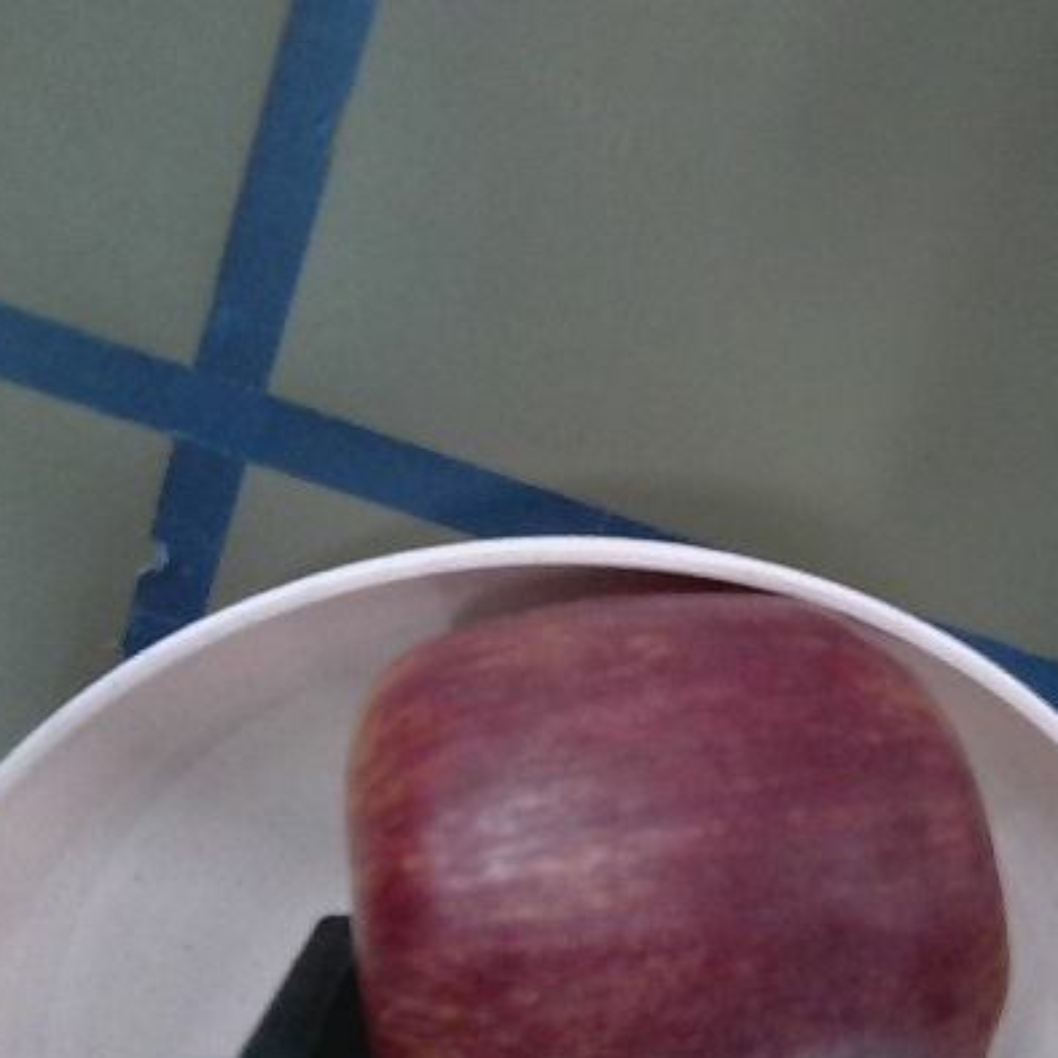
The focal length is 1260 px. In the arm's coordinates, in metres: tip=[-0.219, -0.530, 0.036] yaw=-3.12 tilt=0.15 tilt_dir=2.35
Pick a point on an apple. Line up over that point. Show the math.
Apple: pixel (683, 941)
Going straight down, the gripper lands at: (762, 944)
Offset right in the picture ≈ -0.014 m
Offset up in the picture ≈ 0.022 m
Picture right, in the arm's axes = (cos(yaw), sin(yaw)) = (cos(-3.12), sin(-3.12)) = (-1.000, -0.022)
Picture up, in the arm's axes = (-sin(yaw), cos(yaw)) = (0.022, -1.000)
Move = offset right × picture right + offset up × picture up = -0.014 × (-1.000, -0.022) + 0.022 × (0.022, -1.000) = (0.014, -0.022) m
Goal = tip + move = (-0.219, -0.530) + (0.014, -0.022) = (-0.205, -0.552) m
Distance to move = √(0.014² + (-0.022)²) = 0.026 m
Lined up before moving (within 0.02 m)? 0.026 ≥ 0.02, so no
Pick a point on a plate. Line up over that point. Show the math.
Plate: pixel (98, 927)
Going straight down, the gripper lands at: (762, 944)
Offset right in the picture ≈ -0.093 m
Offset up in the picture ≈ -0.008 m
Picture right, in the arm's axes = (cos(yaw), sin(yaw)) = (cos(-3.12), sin(-3.12)) = (-1.000, -0.022)
Picture up, in the arm's axes = (-sin(yaw), cos(yaw)) = (0.022, -1.000)
Move = offset right × picture right + offset up × picture up = -0.093 × (-1.000, -0.022) + (-0.008) × (0.022, -1.000) = (0.093, 0.010) m
Goal = tip + move = (-0.219, -0.530) + (0.093, 0.010) = (-0.126, -0.520) m
Distance to move = √(0.093² + 0.010²) = 0.094 m
Lined up before moving (within 0.02 m)? 0.094 ≥ 0.02, so no
